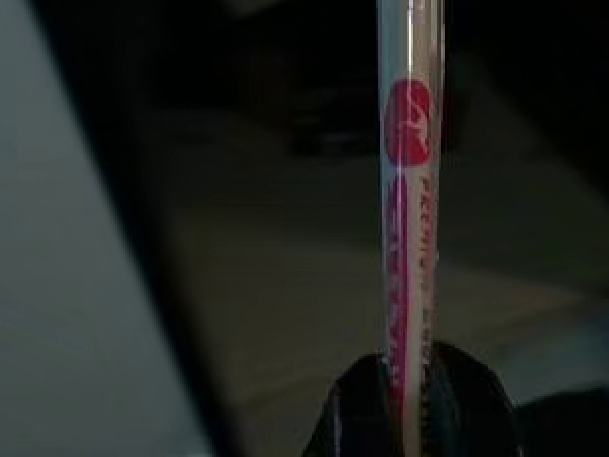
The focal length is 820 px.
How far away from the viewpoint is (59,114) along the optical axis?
2.538 ft

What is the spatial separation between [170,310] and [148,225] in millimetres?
101

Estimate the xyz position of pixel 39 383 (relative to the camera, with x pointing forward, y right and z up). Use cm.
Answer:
(90.1, -28.7, -16.8)

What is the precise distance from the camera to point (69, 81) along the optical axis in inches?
30.09

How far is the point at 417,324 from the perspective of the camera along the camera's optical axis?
0.305 ft

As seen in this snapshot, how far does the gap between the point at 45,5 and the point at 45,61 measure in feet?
0.16

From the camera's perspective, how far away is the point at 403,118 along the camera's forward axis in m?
0.09

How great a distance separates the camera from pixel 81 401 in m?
0.93

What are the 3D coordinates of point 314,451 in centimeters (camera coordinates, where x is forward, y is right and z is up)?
(9.2, 0.1, -2.5)

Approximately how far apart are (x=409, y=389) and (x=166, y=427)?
0.94 meters

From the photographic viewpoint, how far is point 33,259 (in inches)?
32.79

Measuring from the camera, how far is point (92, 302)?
874 millimetres

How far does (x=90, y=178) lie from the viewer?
2.659ft

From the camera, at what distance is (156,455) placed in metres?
1.00

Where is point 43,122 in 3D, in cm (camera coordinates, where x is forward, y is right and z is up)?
(77.2, -24.0, 9.8)

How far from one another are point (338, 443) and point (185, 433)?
95.4cm
